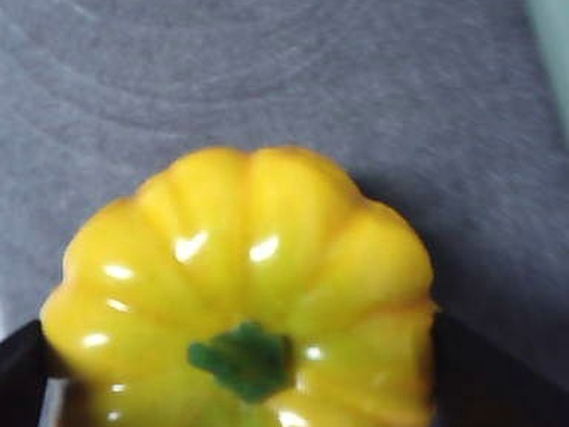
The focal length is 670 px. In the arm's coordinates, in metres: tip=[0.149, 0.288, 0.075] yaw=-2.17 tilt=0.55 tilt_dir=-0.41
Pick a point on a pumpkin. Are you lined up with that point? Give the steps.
Pumpkin: pixel (242, 257)
Where the gripper would land: (242, 340)
Gap right in the image ≈ 0.001 m
Gap up in the image ≈ 0.014 m
Image right, in the arm's axes = (cos(yaw), sin(yaw)) = (cos(-2.17), sin(-2.17)) = (-0.564, -0.826)
Image up, in the arm's axes = (-sin(yaw), cos(yaw)) = (0.826, -0.564)
Move = gap right × image right + gap up × image up = 0.001 × (-0.564, -0.826) + 0.014 × (0.826, -0.564) = (0.011, -0.009) m
Target = tip + move = (0.149, 0.288) + (0.011, -0.009) = (0.160, 0.279) m
Distance to move = √(0.011² + (-0.009)²) = 0.014 m
Lined up (within 0.02 m)? 0.014 < 0.02, so yes
